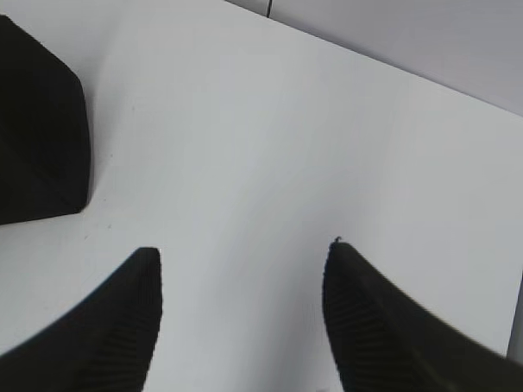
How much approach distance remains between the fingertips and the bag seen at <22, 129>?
about 24 cm
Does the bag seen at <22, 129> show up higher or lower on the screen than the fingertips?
higher
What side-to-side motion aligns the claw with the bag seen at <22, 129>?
18 cm to the left
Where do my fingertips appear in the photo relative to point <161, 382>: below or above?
above
